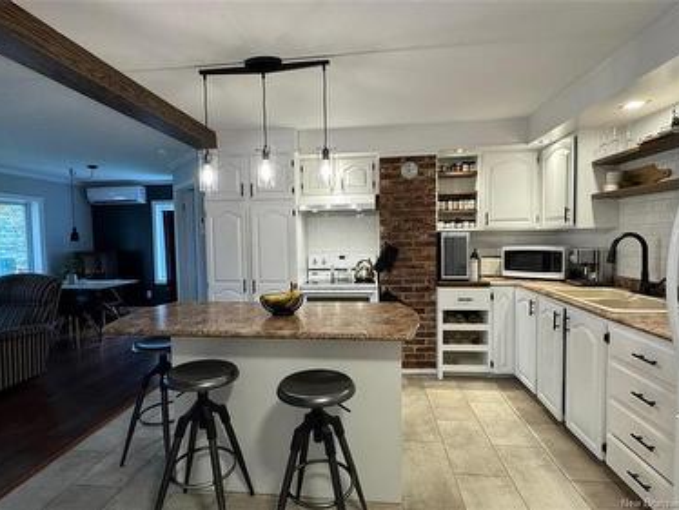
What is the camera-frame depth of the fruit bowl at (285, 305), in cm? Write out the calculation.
Edge pixels: (259, 302), (305, 297)
Physical span across the view ≈ 26.0 cm
Apparent span = √((305 − 259)² + (302 − 297)²) = 46 px
Focal length ≈ 420 px
Depth = focal length × physical span / apparent span = 420 × 26.0 / 46 = 237.4 cm
